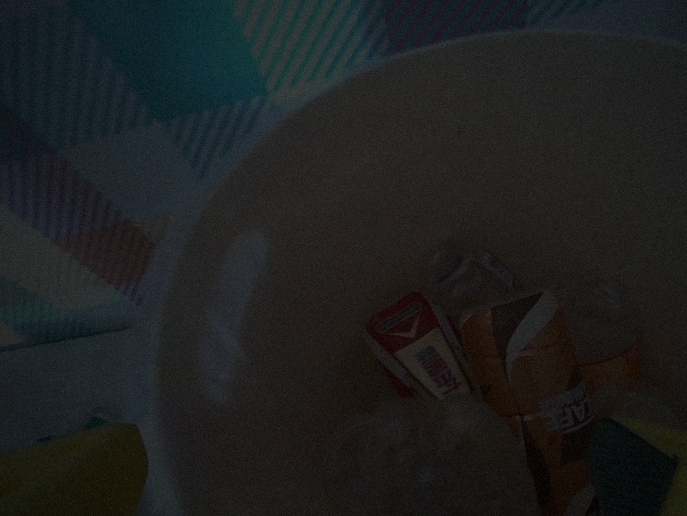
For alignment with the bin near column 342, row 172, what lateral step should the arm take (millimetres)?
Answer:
Left by 12 mm.
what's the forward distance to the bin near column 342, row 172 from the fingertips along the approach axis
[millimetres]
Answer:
Around 186 mm.
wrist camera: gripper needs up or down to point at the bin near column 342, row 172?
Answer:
Up.
